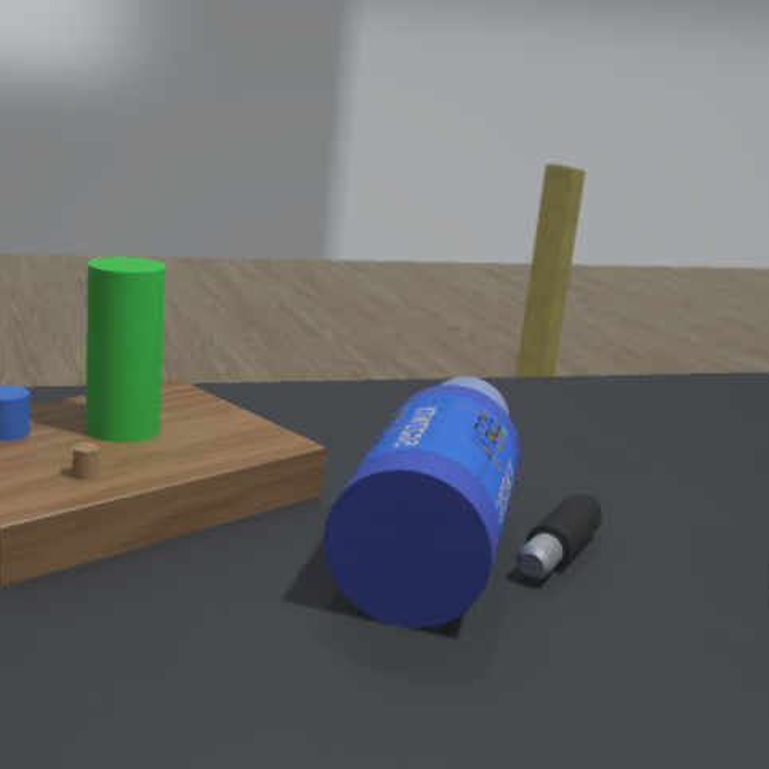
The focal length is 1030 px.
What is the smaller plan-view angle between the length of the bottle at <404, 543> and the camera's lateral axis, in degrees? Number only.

78

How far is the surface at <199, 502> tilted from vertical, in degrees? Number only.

0

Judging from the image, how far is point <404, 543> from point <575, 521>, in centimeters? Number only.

7.4

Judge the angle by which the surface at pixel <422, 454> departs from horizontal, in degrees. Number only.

1

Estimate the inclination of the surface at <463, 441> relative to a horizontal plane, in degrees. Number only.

22

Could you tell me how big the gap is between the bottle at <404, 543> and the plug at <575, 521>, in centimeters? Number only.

0.8

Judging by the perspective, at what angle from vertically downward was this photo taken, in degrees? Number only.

73

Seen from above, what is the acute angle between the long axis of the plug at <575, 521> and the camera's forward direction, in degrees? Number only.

26

